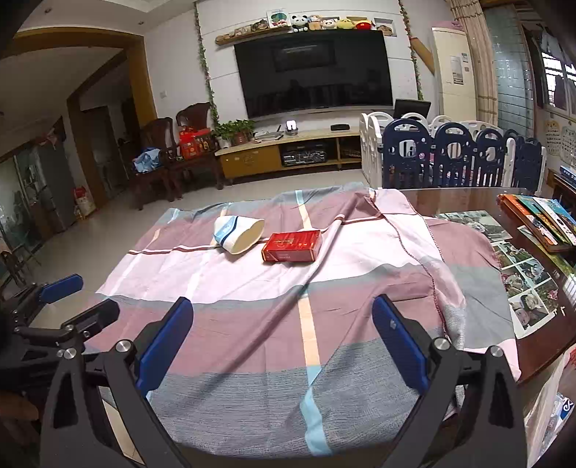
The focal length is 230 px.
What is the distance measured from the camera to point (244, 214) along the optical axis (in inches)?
20.93

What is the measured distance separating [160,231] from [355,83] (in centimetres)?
247.5

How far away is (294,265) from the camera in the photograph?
0.355 metres

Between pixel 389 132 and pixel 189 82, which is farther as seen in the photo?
pixel 189 82

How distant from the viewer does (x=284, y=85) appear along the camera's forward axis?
6.932 ft

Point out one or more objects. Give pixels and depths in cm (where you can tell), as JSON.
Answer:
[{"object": "striped cloth", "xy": [306, 309], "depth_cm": 27.9}, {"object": "white trash bag", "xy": [554, 400]}, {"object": "red cigarette box", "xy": [292, 246], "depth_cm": 35.2}]

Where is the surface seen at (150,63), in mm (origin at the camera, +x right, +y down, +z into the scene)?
(-1849, -2329, 1963)

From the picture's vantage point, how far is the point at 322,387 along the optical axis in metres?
0.175

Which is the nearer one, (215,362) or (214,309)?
(215,362)

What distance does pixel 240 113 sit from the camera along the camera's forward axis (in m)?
2.334

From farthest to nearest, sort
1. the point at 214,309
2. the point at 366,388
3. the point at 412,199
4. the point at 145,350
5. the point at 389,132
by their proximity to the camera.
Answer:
the point at 389,132 → the point at 412,199 → the point at 214,309 → the point at 366,388 → the point at 145,350

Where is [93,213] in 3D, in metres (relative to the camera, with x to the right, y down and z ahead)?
(-3.600, -0.381, 3.020)

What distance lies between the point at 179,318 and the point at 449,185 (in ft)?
5.768

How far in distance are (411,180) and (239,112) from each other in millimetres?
2009

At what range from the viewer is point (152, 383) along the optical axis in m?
0.058

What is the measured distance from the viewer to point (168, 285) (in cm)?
35.7

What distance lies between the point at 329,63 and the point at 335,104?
19.55 inches

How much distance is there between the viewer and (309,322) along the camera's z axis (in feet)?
0.851
